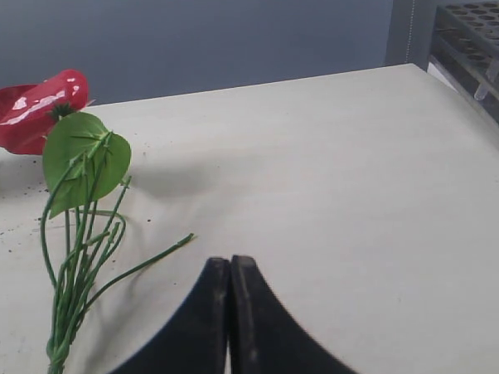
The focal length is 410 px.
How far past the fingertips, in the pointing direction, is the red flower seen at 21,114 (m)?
0.317
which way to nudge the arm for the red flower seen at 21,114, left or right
left
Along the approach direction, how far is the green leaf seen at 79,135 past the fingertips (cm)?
25.8
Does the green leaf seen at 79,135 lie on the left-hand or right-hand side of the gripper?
left
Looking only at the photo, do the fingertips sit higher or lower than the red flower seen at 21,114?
lower
